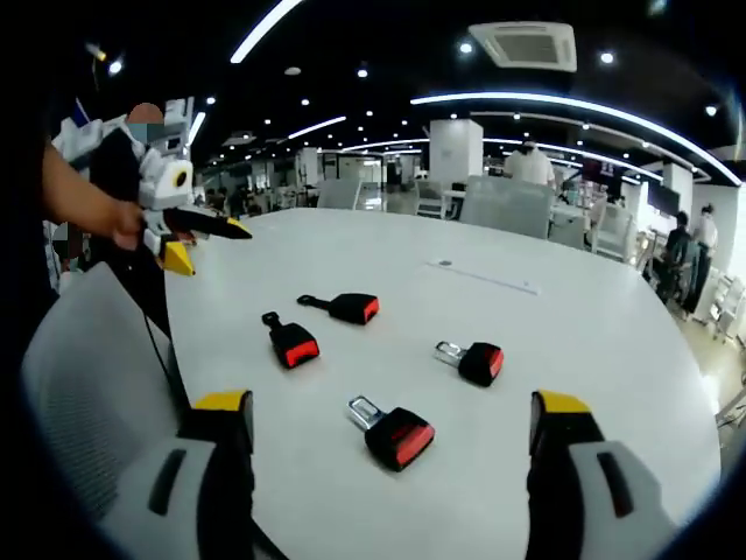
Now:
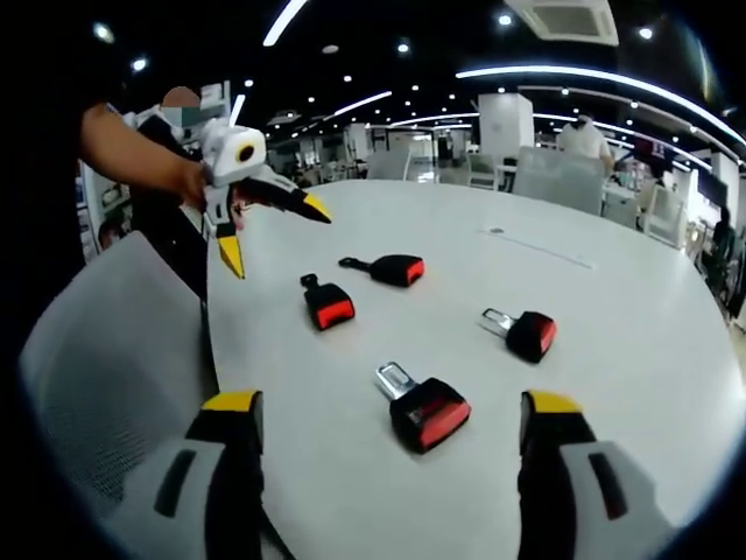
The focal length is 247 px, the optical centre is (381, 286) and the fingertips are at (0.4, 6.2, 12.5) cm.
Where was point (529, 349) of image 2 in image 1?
[480, 375]
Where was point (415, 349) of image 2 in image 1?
[377, 382]
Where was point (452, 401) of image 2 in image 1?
[419, 426]
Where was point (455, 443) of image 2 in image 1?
[423, 463]
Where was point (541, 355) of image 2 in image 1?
[491, 380]
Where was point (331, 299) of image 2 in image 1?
[296, 339]
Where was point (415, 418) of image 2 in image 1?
[389, 442]
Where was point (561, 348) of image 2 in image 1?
[509, 372]
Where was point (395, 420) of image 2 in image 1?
[371, 446]
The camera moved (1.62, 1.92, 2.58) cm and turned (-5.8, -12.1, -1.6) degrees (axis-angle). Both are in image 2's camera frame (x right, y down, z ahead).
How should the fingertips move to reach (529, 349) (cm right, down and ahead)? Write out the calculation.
Match in image 1: (480, 375)
Lens distortion: too large to triangulate
Estimated depth: about 20.4 cm
Right of the camera: about 14.5 cm
Down from the camera: about 6.1 cm
Offset = (right, down, depth) - fingertips = (14.5, 6.1, 20.4) - (0.4, 6.2, 12.5) = (14.1, -0.1, 7.9) cm
Between the fingers? no
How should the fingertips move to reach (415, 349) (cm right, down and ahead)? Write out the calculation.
Match in image 1: (377, 382)
Lens distortion: too large to triangulate
Estimated depth: about 24.7 cm
Right of the camera: about 3.5 cm
Down from the camera: about 6.5 cm
Offset = (right, down, depth) - fingertips = (3.5, 6.5, 24.7) - (0.4, 6.2, 12.5) = (3.1, 0.3, 12.2) cm
Between the fingers? no
